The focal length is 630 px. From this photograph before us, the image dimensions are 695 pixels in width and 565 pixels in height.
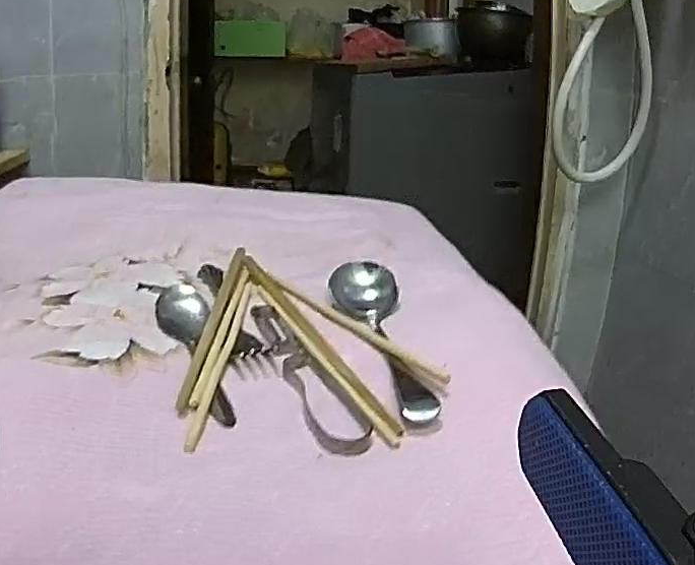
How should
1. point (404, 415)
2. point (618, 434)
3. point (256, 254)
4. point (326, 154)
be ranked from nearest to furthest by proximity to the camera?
point (404, 415) < point (256, 254) < point (618, 434) < point (326, 154)

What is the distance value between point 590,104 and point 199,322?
895mm

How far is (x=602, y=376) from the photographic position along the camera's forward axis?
3.752 feet

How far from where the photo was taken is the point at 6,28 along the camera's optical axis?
85.5 centimetres

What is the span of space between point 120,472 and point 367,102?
1197mm

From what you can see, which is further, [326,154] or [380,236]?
[326,154]

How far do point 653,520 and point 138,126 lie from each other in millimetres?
997

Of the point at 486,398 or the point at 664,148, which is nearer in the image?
the point at 486,398

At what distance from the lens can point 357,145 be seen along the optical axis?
4.443 ft

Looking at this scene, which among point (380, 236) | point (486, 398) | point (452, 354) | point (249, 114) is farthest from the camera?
point (249, 114)

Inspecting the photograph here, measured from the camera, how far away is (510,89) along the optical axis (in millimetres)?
1386

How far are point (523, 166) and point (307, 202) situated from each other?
37.24 inches

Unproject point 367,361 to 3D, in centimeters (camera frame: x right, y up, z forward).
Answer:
(1.1, -4.1, 32.8)

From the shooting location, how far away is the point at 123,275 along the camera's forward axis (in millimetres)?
424

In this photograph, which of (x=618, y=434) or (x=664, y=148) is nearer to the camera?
(x=664, y=148)

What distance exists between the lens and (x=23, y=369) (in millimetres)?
290

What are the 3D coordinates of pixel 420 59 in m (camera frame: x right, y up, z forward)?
(0.177, 0.504, 1.366)

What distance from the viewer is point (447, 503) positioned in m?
0.230

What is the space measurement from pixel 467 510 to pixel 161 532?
112mm

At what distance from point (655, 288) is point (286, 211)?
0.685 meters

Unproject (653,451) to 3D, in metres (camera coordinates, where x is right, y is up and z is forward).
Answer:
(0.523, -0.293, 0.943)

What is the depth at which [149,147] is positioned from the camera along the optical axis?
96.9 centimetres

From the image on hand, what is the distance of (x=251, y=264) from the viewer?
0.451 meters
